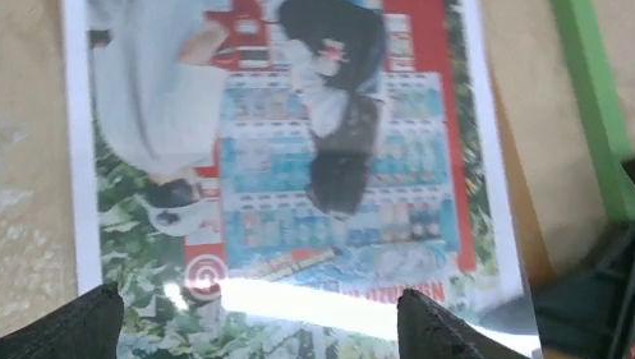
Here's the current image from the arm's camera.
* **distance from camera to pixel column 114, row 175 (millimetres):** 332
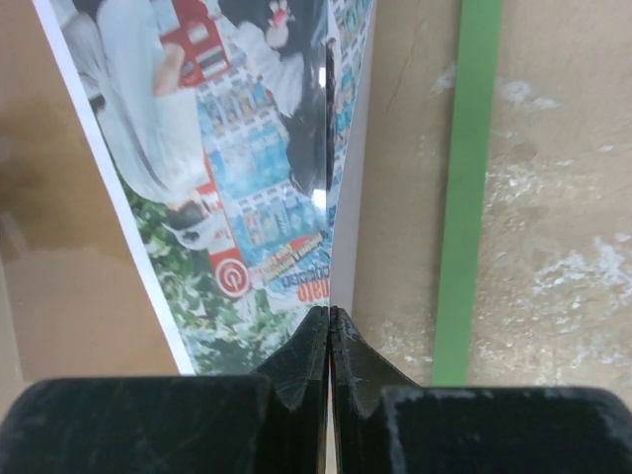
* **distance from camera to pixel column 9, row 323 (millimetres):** 395
